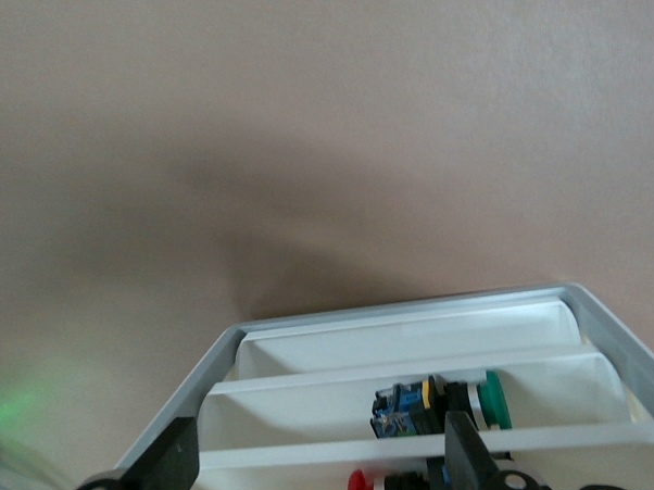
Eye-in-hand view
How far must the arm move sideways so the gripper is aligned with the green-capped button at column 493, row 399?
right: 8.9cm
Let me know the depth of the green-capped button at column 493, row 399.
~23.0cm
